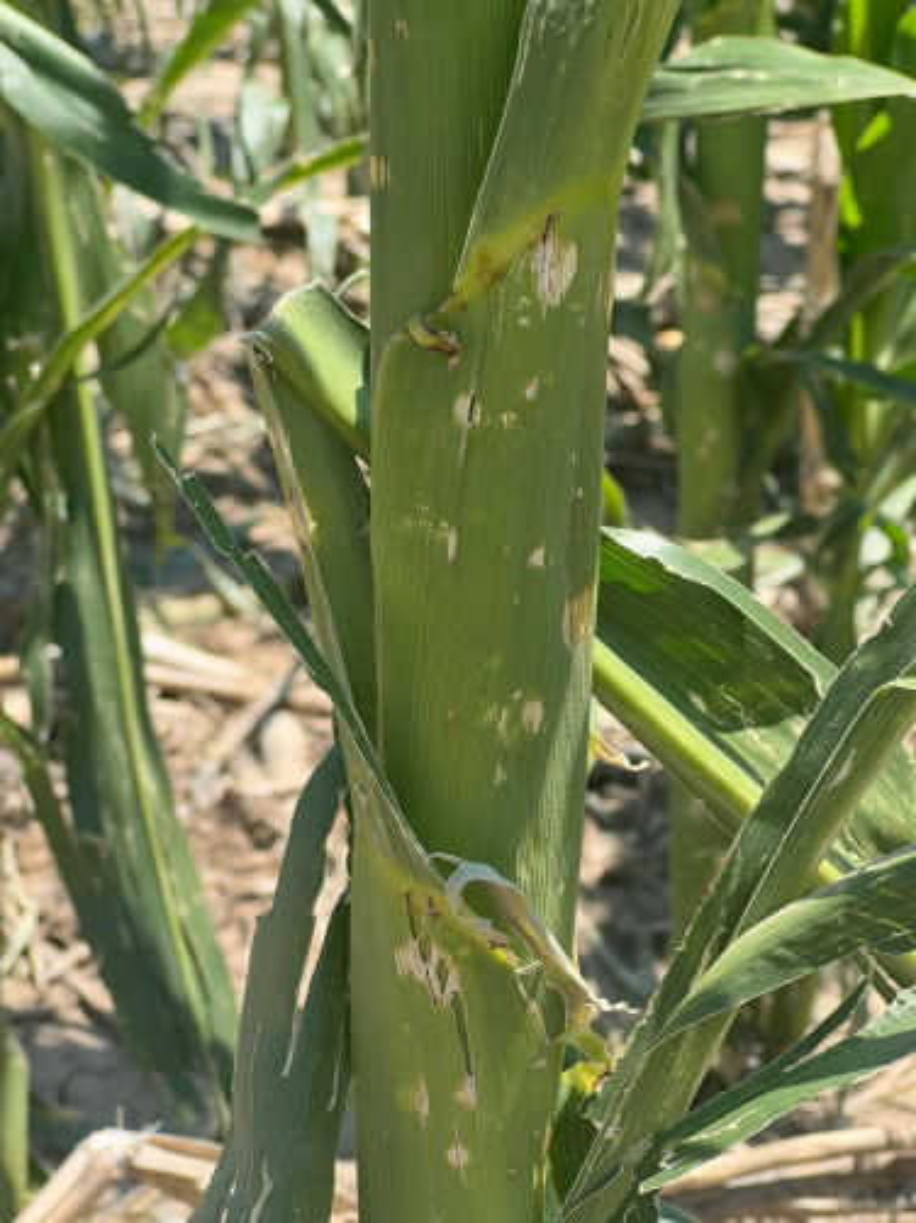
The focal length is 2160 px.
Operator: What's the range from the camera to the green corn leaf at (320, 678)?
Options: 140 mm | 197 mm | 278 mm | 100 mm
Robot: 278 mm
